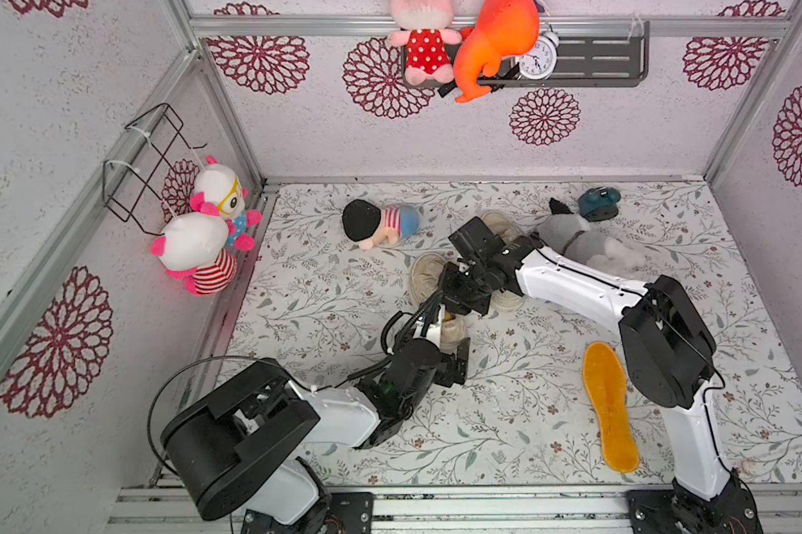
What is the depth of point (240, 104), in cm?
110.3
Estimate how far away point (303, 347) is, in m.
0.949
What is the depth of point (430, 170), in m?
1.265
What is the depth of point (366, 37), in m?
0.987
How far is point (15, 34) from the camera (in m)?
0.601
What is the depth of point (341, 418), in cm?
56.8
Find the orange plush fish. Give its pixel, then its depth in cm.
(507, 24), 84.4 cm
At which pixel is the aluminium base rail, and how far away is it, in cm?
(717, 517), 65.0 cm
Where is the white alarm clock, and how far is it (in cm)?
(536, 65), 91.9 cm
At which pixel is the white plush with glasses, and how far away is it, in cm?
(217, 190), 95.4 cm
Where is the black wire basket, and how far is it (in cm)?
(135, 183), 77.1 cm
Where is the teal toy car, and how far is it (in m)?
(595, 204), 1.104 m
